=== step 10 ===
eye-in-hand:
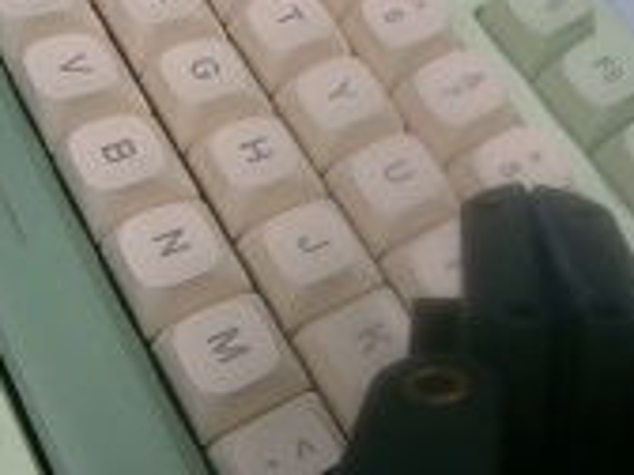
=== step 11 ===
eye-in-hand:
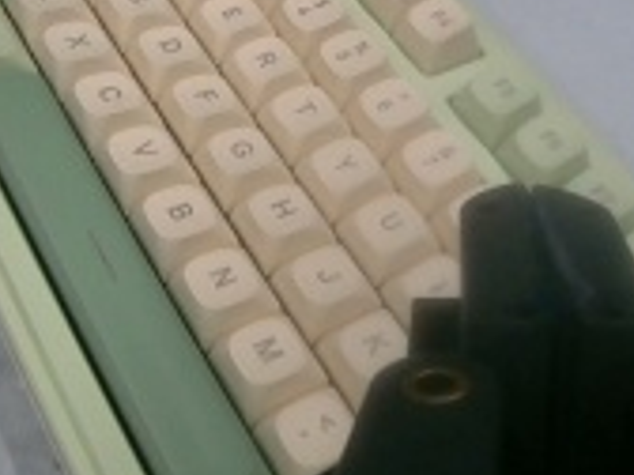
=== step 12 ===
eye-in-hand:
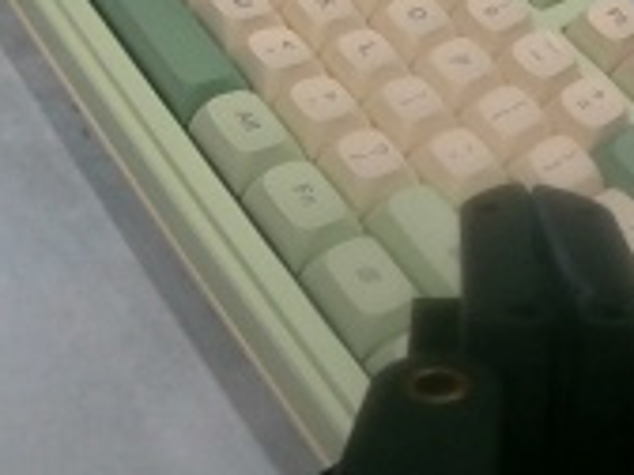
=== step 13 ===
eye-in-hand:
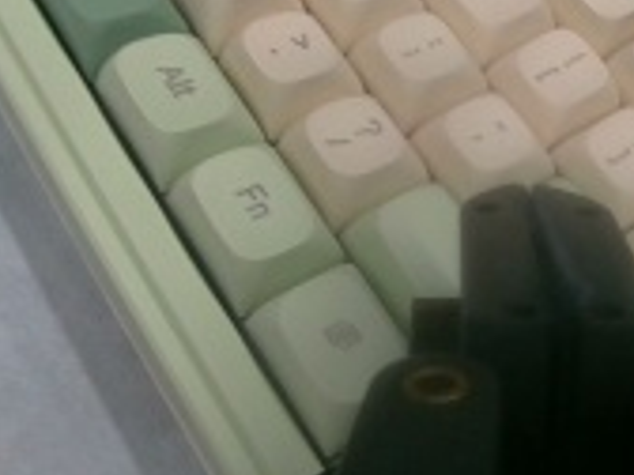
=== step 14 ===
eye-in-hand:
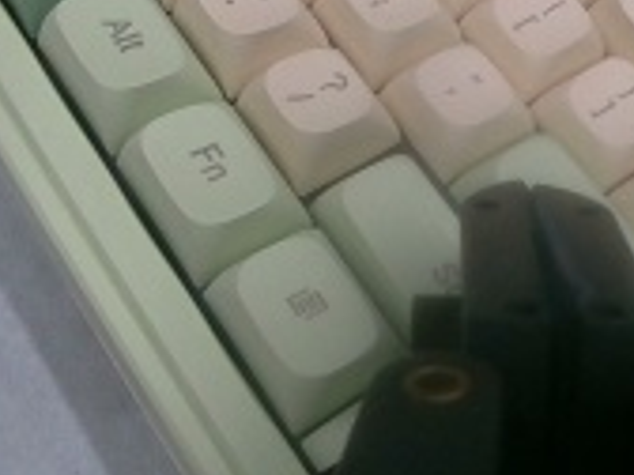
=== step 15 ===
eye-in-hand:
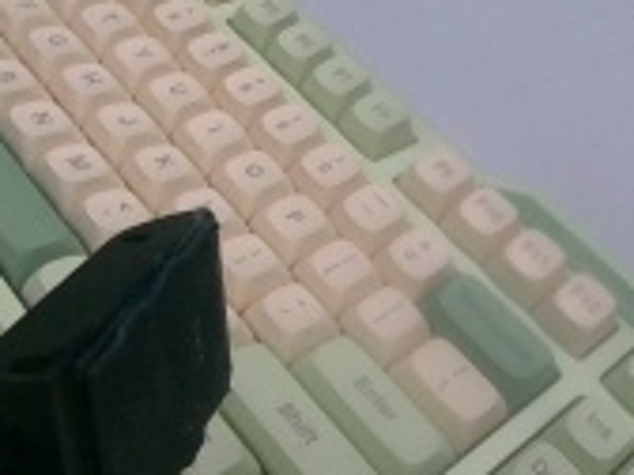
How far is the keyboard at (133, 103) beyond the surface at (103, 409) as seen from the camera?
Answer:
Measured from the camera, the keyboard at (133, 103) sits behind the surface at (103, 409) by 7.0 inches.
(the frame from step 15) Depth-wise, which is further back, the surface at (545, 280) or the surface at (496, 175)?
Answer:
Measured from the camera, the farther of the surface at (545, 280) and the surface at (496, 175) is the surface at (496, 175).
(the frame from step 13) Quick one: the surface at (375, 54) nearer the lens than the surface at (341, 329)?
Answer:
No
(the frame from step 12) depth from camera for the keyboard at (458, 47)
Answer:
The depth of the keyboard at (458, 47) is 8.0 inches.
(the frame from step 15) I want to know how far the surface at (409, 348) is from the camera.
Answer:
The distance from the camera to the surface at (409, 348) is 8.0 inches.
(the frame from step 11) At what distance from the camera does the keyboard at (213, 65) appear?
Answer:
The keyboard at (213, 65) is at a depth of 8.5 inches.
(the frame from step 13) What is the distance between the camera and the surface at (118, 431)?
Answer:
From where the picture was taken, the surface at (118, 431) is about 5.2 inches away.
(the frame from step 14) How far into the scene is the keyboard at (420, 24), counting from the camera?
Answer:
The camera sees the keyboard at (420, 24) at a depth of 4.8 inches.
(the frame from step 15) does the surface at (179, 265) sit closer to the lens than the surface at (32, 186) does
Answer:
Yes
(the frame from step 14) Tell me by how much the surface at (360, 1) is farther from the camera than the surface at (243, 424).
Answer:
Depth-wise, the surface at (360, 1) exceeds the surface at (243, 424) by 0.8 inches.
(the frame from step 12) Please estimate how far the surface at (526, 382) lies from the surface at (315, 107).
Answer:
The surface at (526, 382) and the surface at (315, 107) are 4.7 inches apart.
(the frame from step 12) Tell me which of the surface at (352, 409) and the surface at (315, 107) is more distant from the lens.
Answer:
Of the two, the surface at (352, 409) and the surface at (315, 107), the farther is the surface at (315, 107).
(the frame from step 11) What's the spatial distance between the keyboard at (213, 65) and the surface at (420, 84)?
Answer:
The keyboard at (213, 65) and the surface at (420, 84) are 2.1 inches apart.
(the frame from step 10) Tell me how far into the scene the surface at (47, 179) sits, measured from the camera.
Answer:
From the lens, the surface at (47, 179) is about 5.5 inches away.
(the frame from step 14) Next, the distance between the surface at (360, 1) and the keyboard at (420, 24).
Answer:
The segment joining the surface at (360, 1) and the keyboard at (420, 24) has a length of 0.4 inches.
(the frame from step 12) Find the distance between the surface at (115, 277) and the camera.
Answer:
The surface at (115, 277) has a depth from the camera of 7.6 inches.
